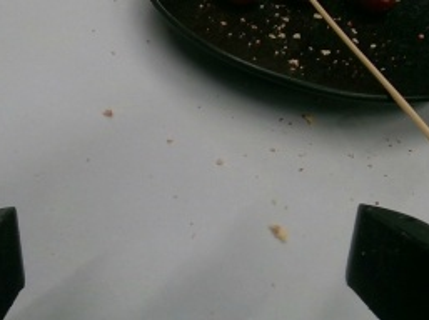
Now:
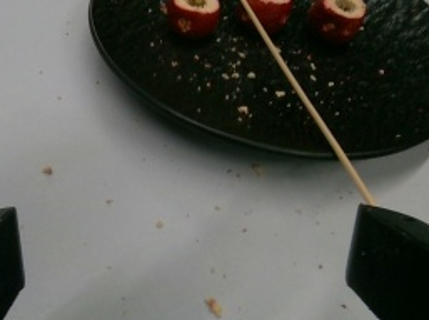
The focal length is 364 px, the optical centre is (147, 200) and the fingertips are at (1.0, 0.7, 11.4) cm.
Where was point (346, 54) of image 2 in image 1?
[384, 21]
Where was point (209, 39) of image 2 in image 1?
[253, 5]
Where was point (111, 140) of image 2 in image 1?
[165, 90]
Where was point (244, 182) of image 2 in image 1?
[296, 129]
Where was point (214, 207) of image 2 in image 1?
[270, 149]
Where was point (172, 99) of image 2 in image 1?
[226, 48]
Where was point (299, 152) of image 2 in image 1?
[354, 94]
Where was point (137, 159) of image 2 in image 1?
[192, 106]
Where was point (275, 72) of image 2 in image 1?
[318, 35]
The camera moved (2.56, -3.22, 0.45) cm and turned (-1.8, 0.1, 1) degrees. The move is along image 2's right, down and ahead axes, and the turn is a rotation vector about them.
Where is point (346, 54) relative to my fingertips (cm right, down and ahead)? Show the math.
In image 1: (384, 21)
Lens distortion: small
Without the rotation = (384, 21) rotated by (1.8, -0.1, -1) degrees = (384, 3)
Disparity in y = 3 - 54 = -51 px
Pixels from centre = 3 - 200 = -197 px
Depth = (focal length * move down - pixels from centre * move ahead) / disparity = (364 * (-3.22) - (-197) * 0.45) / (-51) = (-1172.08 - (-88.65)) / (-51) = -1083.43 / (-51) = 21.2 cm
Right of the camera = (x - centre x) * depth / focal length = (346 - 147) * 21.2 / 364 = 11.6 cm
Down from the camera = (y - centre y) * depth / focal length = (54 - 200) * 21.2 / 364 = -8.5 cm
From the fingertips = (right, down, depth) - fingertips = (11.6, -8.5, 21.2) - (1.0, 0.7, 11.4) = (10.6, -9.2, 9.8) cm
Would the fingertips close on that exact spot? no
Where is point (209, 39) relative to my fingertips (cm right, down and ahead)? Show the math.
In image 1: (253, 5)
Lens distortion: small
Without the rotation = (253, 5) rotated by (1.8, -0.1, -1) degrees = (251, -12)
Disparity in y = -12 - 39 = -51 px
Pixels from centre = -12 - 200 = -212 px
Depth = (focal length * move down - pixels from centre * move ahead) / disparity = (364 * (-3.22) - (-212) * 0.45) / (-51) = (-1172.08 - (-95.4)) / (-51) = -1076.68 / (-51) = 21.1 cm
Right of the camera = (x - centre x) * depth / focal length = (209 - 147) * 21.1 / 364 = 3.6 cm
Down from the camera = (y - centre y) * depth / focal length = (39 - 200) * 21.1 / 364 = -9.3 cm
From the fingertips = (right, down, depth) - fingertips = (3.6, -9.3, 21.1) - (1.0, 0.7, 11.4) = (2.6, -10.0, 9.7) cm
Would the fingertips close on that exact spot? no
